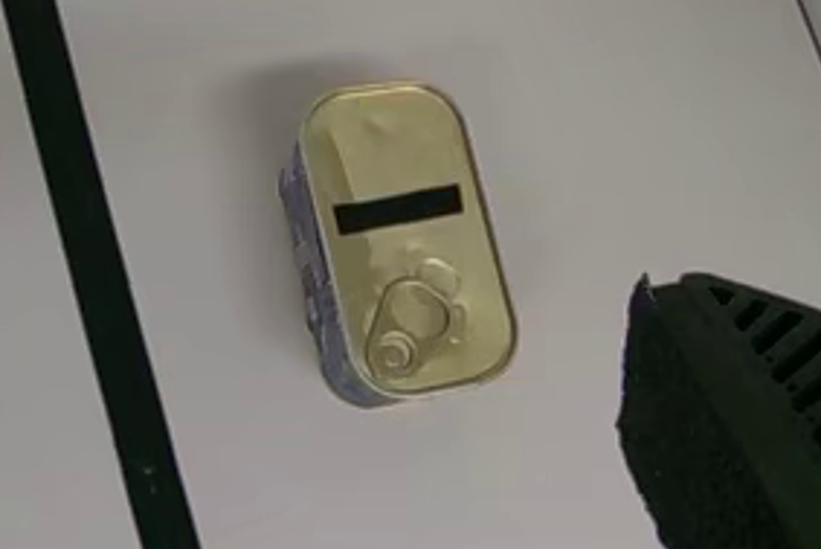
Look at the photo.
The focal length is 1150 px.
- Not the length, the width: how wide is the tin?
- Around 6.4 cm across.
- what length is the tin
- Best guess, 10.1 cm.
